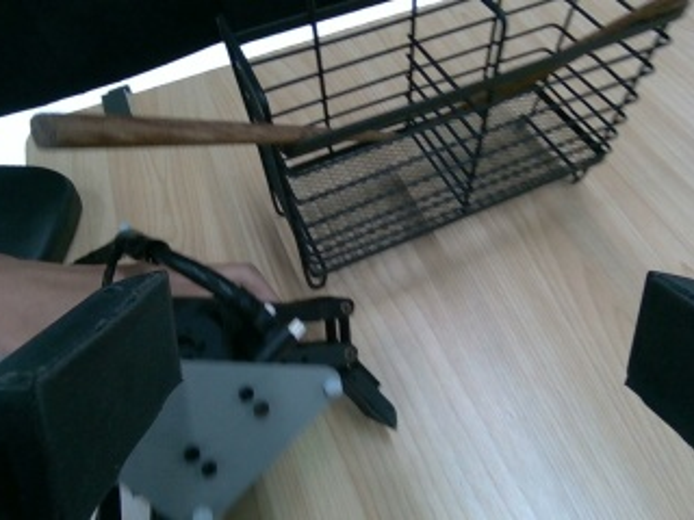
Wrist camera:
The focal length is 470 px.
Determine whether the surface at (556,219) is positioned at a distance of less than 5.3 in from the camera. no
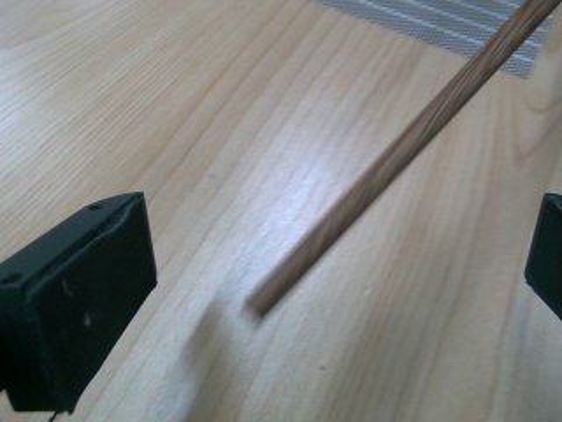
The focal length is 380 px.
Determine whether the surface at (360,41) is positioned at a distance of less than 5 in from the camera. no
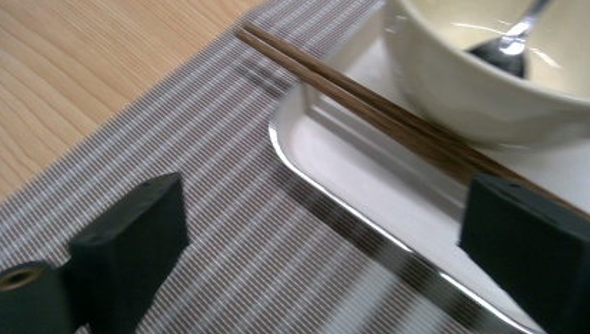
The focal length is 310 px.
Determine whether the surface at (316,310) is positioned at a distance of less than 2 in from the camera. no
